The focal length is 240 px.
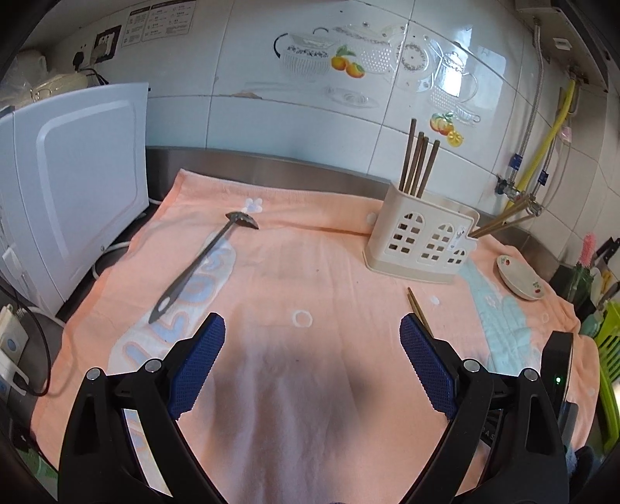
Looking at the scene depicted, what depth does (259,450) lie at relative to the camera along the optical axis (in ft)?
0.471

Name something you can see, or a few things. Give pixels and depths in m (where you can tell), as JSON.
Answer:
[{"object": "power strip", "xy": [10, 349]}, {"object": "white appliance", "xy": [74, 182]}, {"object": "small flowered dish", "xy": [521, 277]}, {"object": "metal slotted spoon", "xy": [185, 277], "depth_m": 0.270}, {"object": "cream utensil holder", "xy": [421, 237], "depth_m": 0.348}]

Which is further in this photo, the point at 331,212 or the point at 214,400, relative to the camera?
the point at 331,212

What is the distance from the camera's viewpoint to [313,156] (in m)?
0.436

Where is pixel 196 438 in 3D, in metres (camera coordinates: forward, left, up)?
(0.137, 0.098, -0.159)

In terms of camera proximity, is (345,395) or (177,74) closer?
(345,395)

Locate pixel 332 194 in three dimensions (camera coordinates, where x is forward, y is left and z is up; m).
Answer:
(0.446, -0.039, 0.106)

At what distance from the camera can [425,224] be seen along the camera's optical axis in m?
0.334

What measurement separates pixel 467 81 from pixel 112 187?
692 millimetres

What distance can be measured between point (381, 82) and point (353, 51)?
0.081 m

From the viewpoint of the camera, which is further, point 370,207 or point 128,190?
point 370,207

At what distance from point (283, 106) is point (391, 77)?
0.697ft

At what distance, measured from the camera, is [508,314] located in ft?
1.198

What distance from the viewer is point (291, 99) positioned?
1.207 feet

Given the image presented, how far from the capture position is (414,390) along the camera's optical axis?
0.219 m

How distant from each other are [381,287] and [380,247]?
0.210ft

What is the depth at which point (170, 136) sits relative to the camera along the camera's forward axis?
1.244ft

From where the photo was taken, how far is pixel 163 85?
0.312 metres
